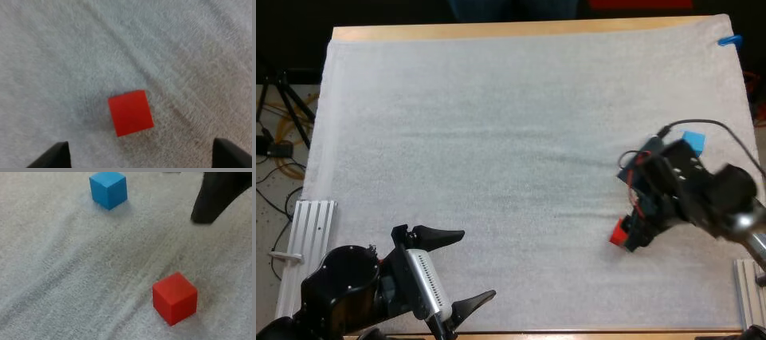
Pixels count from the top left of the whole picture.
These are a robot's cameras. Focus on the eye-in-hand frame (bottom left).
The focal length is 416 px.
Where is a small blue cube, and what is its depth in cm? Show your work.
Pixel: (108, 188)
Edges: (91, 197), (125, 180)
Span in pixels = sqrt((125 - 91)^2 + (197 - 180)^2) = 38 px
True span: about 6.2 cm
Depth = focal length * true span / span in pixels = 416 * 6.2 / 38 = 67.9 cm
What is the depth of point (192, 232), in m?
0.62
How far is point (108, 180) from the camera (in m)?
0.65
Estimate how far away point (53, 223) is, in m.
0.65
